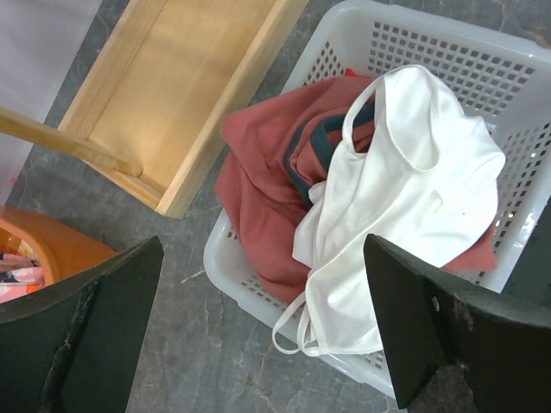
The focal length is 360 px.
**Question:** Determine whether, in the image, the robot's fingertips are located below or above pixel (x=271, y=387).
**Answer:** above

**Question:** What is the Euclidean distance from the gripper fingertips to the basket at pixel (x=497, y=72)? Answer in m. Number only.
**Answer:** 0.349

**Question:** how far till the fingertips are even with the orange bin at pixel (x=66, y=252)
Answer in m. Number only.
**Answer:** 0.134

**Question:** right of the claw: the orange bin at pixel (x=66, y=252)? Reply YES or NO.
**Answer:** NO

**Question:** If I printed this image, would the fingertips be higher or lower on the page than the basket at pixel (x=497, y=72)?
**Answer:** lower

